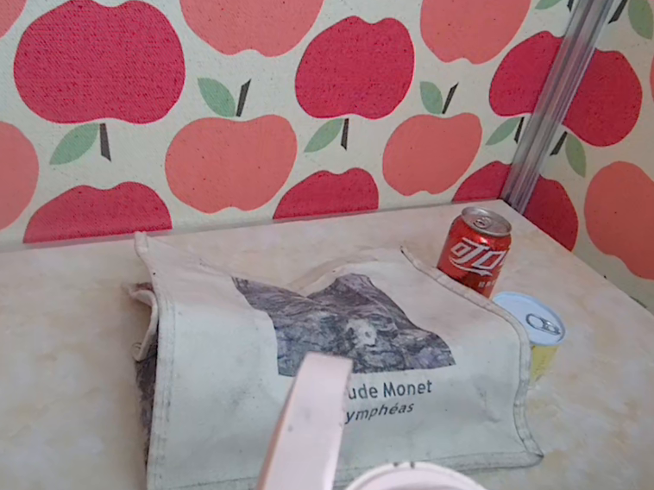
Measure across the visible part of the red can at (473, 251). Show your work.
Physical size ≈ 8.1 cm
Endpoints: (461, 283), (490, 211)
Size in the image = √((490 - 461)² + (283 - 211)²) = 78 px
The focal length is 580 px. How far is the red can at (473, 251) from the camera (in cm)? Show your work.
Depth = focal length × physical size / size in the image = 580 × 8.1 / 78 = 60.2 cm
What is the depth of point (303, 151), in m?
0.811
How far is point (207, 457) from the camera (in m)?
0.438
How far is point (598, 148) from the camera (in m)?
0.893
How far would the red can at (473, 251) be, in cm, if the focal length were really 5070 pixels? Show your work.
Depth = focal length × physical size / size in the image = 5070 × 8.1 / 78 = 526.5 cm
